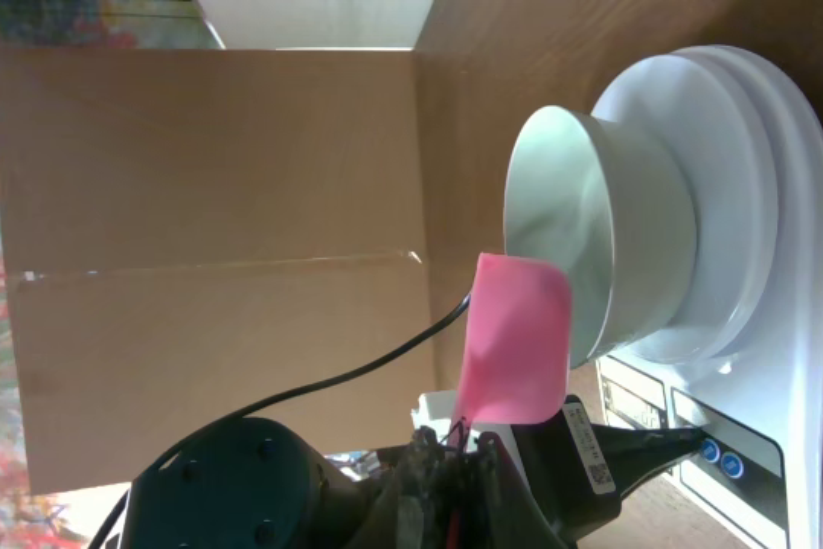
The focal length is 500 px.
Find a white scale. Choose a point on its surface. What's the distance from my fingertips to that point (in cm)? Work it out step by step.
Where the fingertips would meet: at (465, 455), depth ~ 9.5 cm
White scale: at (730, 378), depth ~ 21.1 cm
Ahead = object depth - fingertip depth = 21.1 - 9.5 = 11.6 cm
Right of the fingertips ~ 11.4 cm
Down from the fingertips ~ 1.0 cm
Total distance = sqrt(ahead**2 + right**2 + down**2) = sqrt(11.6**2 + 11.4**2 + 1.0**2) = 16.3 cm
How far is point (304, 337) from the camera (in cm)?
97.1
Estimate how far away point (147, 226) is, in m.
0.899
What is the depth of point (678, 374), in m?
0.244
